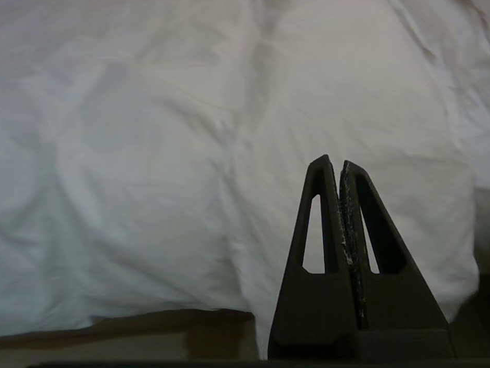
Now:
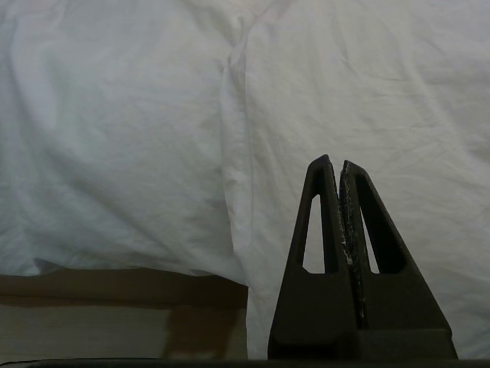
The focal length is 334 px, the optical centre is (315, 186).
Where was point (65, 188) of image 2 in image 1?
[112, 265]
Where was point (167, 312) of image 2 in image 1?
[184, 334]
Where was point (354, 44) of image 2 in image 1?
[306, 148]
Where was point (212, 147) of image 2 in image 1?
[217, 224]
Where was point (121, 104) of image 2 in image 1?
[146, 201]
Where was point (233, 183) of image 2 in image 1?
[236, 252]
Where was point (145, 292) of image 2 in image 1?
[162, 321]
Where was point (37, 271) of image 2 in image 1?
[88, 324]
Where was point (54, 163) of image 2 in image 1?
[102, 248]
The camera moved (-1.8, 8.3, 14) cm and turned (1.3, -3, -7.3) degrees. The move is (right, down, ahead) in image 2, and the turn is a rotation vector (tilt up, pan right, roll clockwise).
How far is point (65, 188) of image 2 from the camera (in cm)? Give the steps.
In image 1: (112, 265)
Lens distortion: small
With the camera's turn undone = (112, 265) rotated by (-1.3, 3, 7.3) degrees = (126, 246)
Disparity in x = 126 - 65 = 61 px
Pixels from centre = 126 - 315 = -189 px
Depth = (focal length × move right - pixels from centre × move ahead) / disparity = (334 × (-1.8) - (-189) × 14) / 61 = (-601.2 - (-2646)) / 61 = 2044.8 / 61 = 33.5 cm
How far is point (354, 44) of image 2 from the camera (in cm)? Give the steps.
In image 1: (306, 148)
Lens distortion: small
With the camera's turn undone = (306, 148) rotated by (-1.3, 3, 7.3) degrees = (328, 156)
Disparity in y = 156 - 44 = 112 px
Pixels from centre = 156 - 186 = -30 px
Depth = (focal length × move down - pixels from centre × move ahead) / disparity = (334 × 8.3 - (-30) × 14) / 112 = (2772.2 - (-420)) / 112 = 3192.2 / 112 = 28.5 cm
